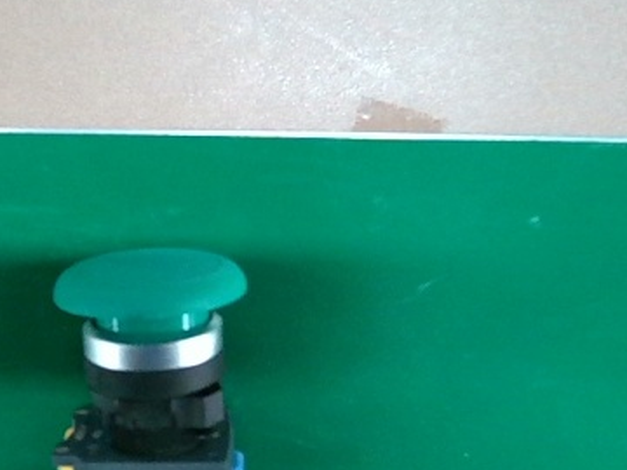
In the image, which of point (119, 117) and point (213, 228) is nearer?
point (213, 228)

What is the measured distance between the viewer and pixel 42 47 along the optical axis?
0.688 feet

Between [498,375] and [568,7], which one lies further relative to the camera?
[568,7]

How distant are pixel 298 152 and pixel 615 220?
72 millimetres

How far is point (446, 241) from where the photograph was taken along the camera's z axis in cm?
15.6

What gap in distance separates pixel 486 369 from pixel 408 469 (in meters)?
0.030

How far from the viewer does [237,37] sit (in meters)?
0.216

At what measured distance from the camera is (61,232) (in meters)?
0.147

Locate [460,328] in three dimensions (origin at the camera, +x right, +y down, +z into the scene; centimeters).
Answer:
(3.3, 2.2, 15.8)

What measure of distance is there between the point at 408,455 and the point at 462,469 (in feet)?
0.044

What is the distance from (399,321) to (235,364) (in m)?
0.039

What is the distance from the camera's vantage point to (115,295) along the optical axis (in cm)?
13.0

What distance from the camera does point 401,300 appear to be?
0.513ft

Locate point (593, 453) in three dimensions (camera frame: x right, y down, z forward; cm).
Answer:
(6.6, 5.2, 16.5)

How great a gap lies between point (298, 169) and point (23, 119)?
110 millimetres

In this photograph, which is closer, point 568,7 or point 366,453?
point 366,453

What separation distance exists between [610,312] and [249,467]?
9.0 centimetres

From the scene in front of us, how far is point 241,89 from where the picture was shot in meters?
0.217

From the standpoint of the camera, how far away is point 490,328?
15.9cm

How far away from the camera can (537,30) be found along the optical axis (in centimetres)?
22.6

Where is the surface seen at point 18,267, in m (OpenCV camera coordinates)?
(-0.067, 0.007, 0.146)
